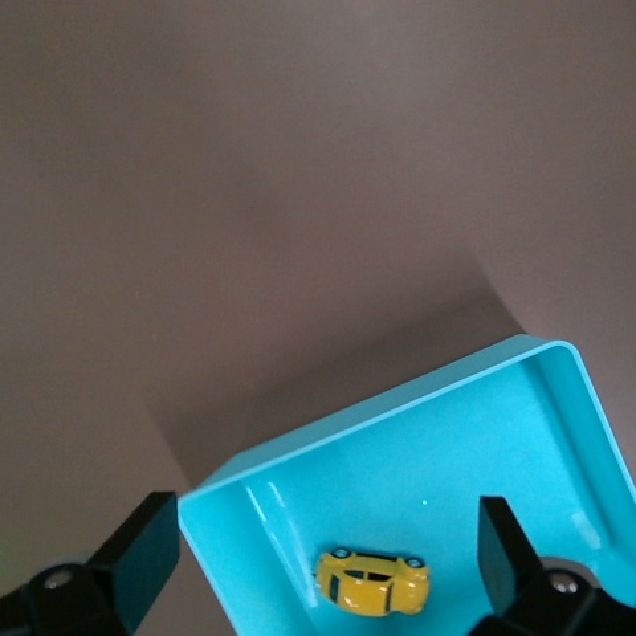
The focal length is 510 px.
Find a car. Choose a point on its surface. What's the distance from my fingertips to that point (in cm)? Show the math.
Where the fingertips would meet: pixel (332, 506), depth ≈ 16.4 cm
Car: pixel (372, 584), depth ≈ 45.3 cm
Forward = object depth - fingertip depth = 45.3 - 16.4 = 28.9 cm
Right of the fingertips ≈ 1.7 cm
Down from the fingertips ≈ 17.6 cm
Straight-line distance = √(forward² + right² + down²) = √(28.9² + 1.7² + 17.6²) = 33.9 cm
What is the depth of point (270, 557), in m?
0.483
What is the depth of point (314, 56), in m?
0.434
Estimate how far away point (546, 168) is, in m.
0.434
